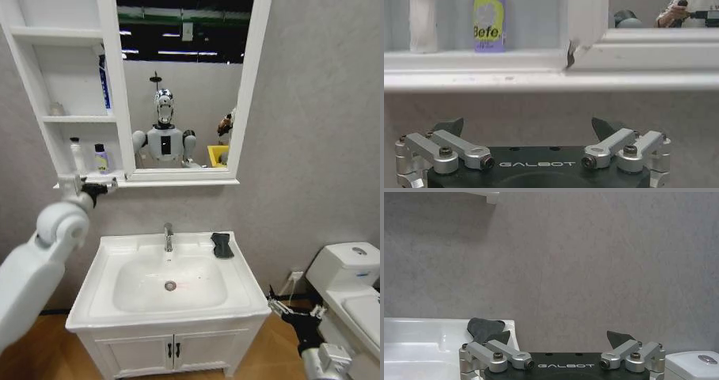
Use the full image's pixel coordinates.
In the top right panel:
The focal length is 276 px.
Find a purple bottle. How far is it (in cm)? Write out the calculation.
Pixel: (490, 6)
Edges: (473, 7), (504, 7)
Size in pixels = 504 − 473 = 31 px
True size ≈ 4.2 cm
Distance from the camera = focal length × true size / size in pixels = 276 × 4.2 / 31 = 37.4 cm
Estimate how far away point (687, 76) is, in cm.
33.8
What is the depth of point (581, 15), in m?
0.33
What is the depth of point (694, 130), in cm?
46.3
